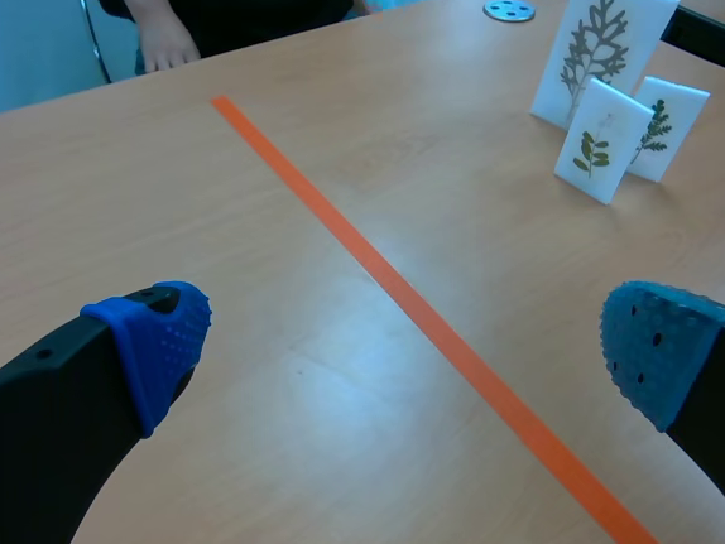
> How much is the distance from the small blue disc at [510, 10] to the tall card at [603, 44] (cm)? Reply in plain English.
~31.9 cm
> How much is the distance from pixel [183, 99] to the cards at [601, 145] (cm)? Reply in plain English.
~43.8 cm
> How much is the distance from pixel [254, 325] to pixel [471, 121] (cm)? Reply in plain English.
~34.0 cm
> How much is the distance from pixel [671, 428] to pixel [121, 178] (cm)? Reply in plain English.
~48.7 cm
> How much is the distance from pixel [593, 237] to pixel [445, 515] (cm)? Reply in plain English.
~27.8 cm
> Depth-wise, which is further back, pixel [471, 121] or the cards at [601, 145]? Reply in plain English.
The more distant is pixel [471, 121].
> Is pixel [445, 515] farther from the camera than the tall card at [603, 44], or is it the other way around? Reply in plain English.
The farther one is the tall card at [603, 44].
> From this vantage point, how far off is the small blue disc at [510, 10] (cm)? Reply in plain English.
Around 74.3 cm.
